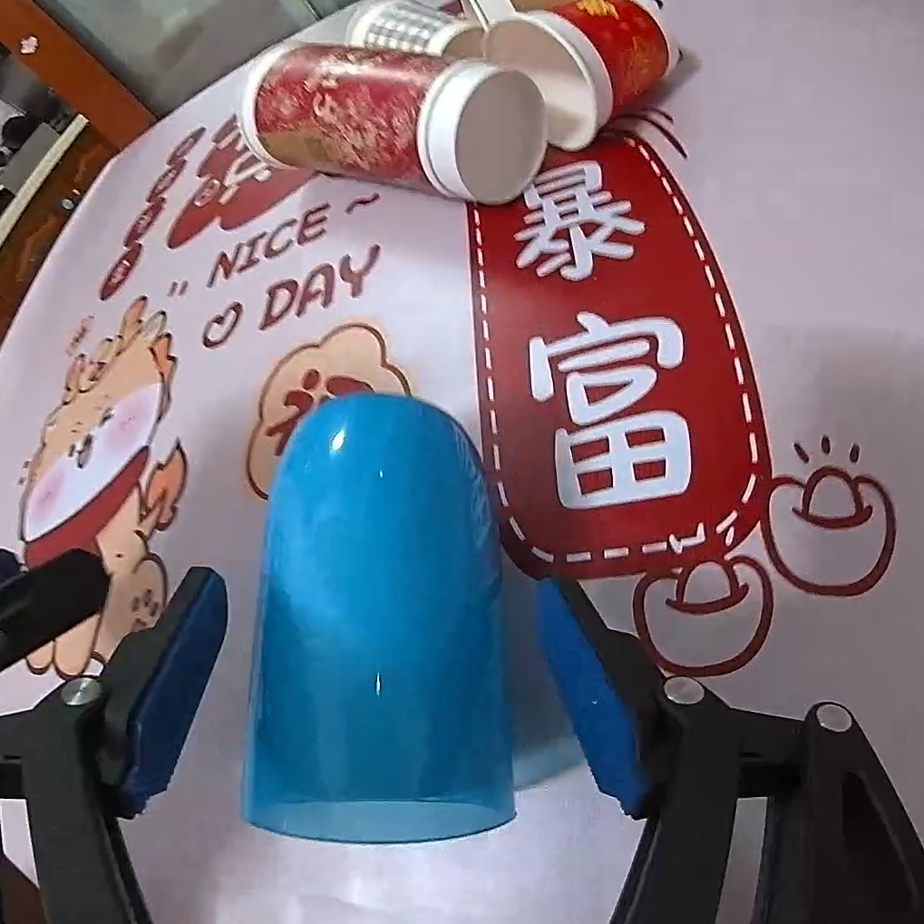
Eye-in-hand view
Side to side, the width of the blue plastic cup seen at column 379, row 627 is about 5.4 cm.
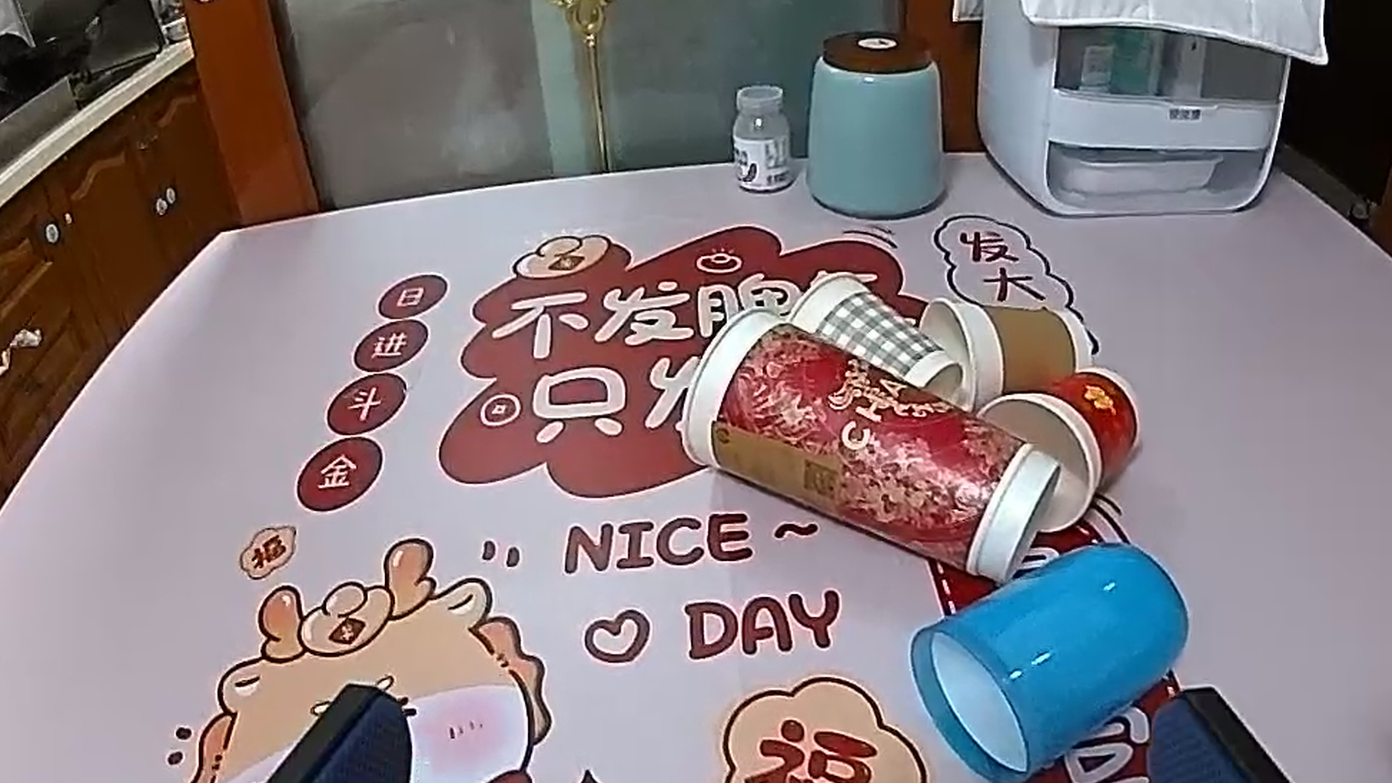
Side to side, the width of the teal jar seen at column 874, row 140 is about 10.9 cm.
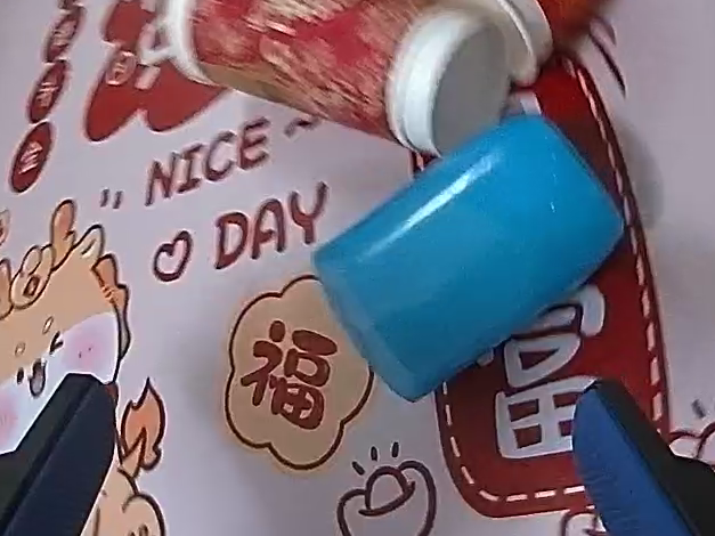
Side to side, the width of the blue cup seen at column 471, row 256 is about 6.9 cm.
